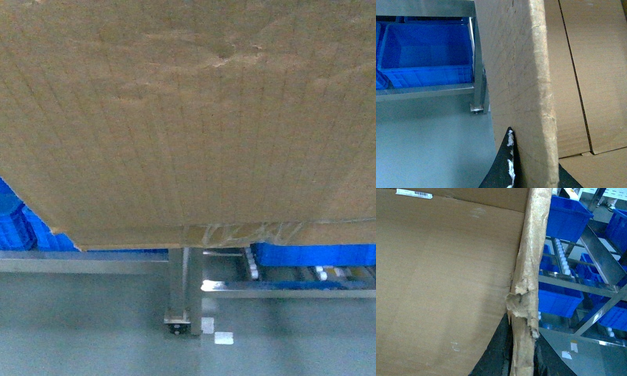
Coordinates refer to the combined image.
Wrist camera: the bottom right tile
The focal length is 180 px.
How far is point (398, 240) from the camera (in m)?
0.28
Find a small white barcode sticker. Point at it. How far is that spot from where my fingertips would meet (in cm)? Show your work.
Where the fingertips would meet: pixel (515, 316), depth ≈ 10.1 cm
Small white barcode sticker: pixel (414, 194), depth ≈ 31.5 cm
Ahead = object depth - fingertip depth = 31.5 - 10.1 = 21.4 cm
Right of the fingertips ≈ -15.9 cm
Down from the fingertips ≈ -16.8 cm
Straight-line distance = √(ahead² + right² + down²) = √(21.4² + (-15.9)² + (-16.8)²) = 31.5 cm
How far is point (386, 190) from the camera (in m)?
0.32
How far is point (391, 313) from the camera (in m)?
0.24
